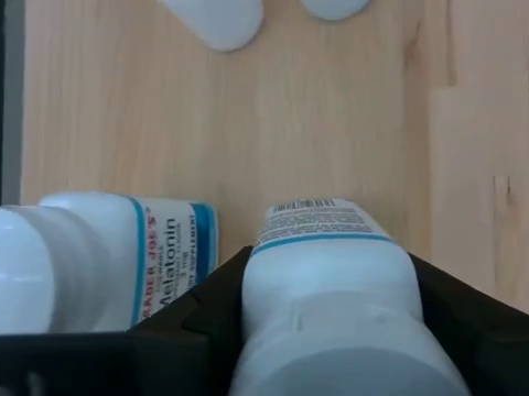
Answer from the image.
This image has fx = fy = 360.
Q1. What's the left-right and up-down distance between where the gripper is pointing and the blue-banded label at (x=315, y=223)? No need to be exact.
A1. 0 centimeters left and 2 centimeters up

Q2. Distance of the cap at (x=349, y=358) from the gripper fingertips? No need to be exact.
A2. 5 centimeters

